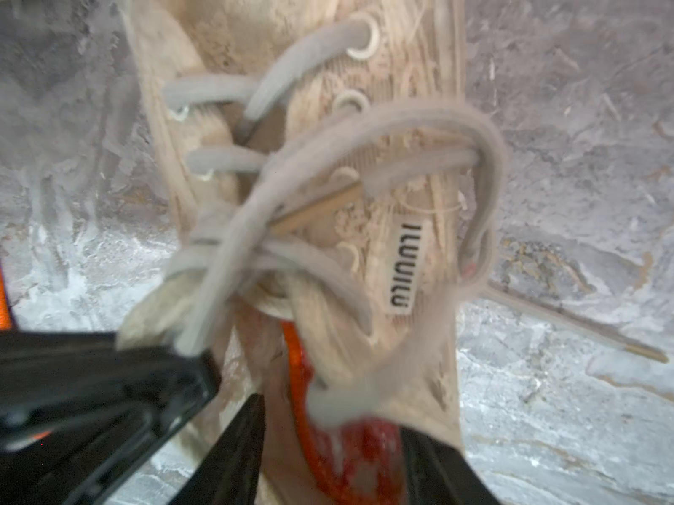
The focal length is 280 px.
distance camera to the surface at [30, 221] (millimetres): 170
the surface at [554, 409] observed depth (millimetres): 135
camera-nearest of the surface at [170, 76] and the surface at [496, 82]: surface at [170, 76]
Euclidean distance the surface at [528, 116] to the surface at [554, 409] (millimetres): 124
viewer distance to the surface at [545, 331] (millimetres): 125
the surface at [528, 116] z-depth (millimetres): 102
